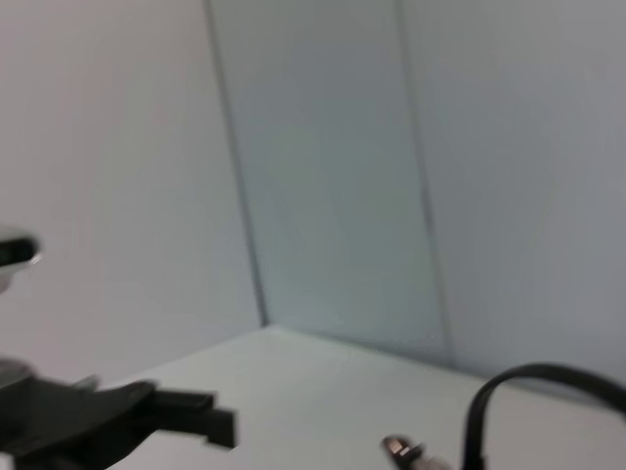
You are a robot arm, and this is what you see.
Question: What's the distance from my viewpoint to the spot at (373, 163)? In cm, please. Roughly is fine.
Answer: 69 centimeters or so.

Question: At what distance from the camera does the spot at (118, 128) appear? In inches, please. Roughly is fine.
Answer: Roughly 33 inches.

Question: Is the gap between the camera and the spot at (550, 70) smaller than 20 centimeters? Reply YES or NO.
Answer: NO

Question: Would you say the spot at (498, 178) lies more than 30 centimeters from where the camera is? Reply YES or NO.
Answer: YES

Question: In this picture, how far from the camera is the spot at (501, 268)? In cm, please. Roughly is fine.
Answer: 58 centimeters, roughly.

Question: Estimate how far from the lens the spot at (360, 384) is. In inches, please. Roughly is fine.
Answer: It's 27 inches away.

